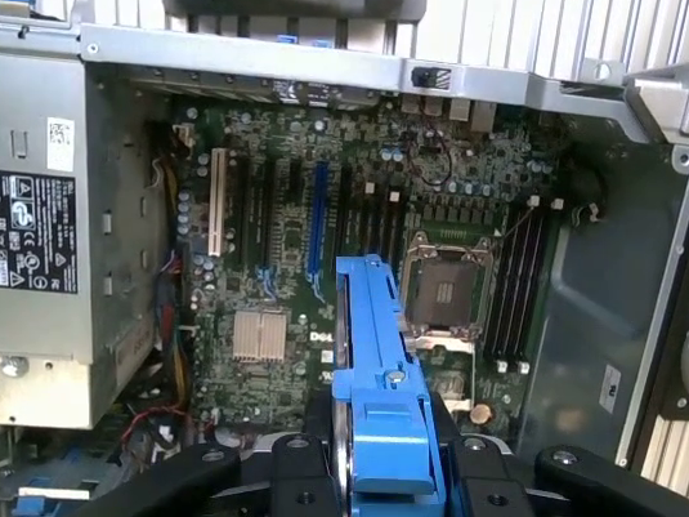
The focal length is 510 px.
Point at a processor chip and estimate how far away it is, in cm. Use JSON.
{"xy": [443, 301], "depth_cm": 44.5}
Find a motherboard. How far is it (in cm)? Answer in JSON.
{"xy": [289, 188], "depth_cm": 41.1}
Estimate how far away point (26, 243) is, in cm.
27.1
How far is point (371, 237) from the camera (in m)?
0.42
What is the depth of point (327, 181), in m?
0.41
